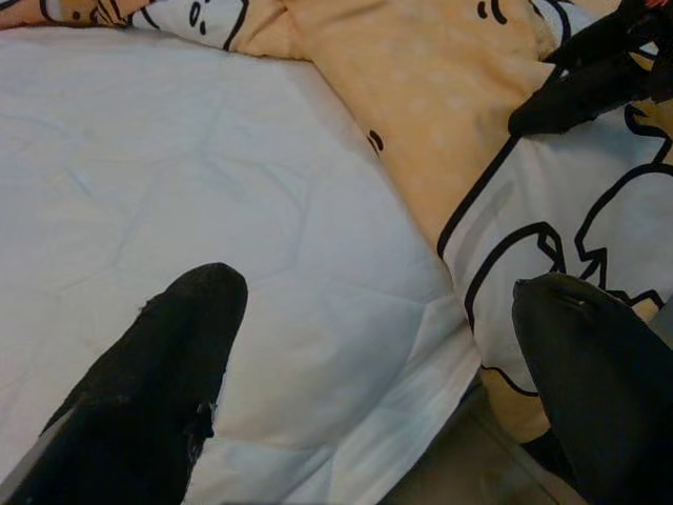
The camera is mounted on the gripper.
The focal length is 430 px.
Between pixel (301, 288) and pixel (314, 72), which is further from where the shot was taken? Answer: pixel (314, 72)
quick check: pixel (65, 169) or pixel (292, 350) closer to cam? Answer: pixel (292, 350)
Please report the distance between the lens and pixel (466, 24). Report lengths in meters. Answer: 0.302
How far from the camera would you say pixel (49, 352) is in meters? Answer: 0.265
From this vantage point, how far off is pixel (315, 89) in meters? Answer: 0.342
How far apart are pixel (49, 352) and pixel (292, 350) in real space, point to point in meters? Answer: 0.152
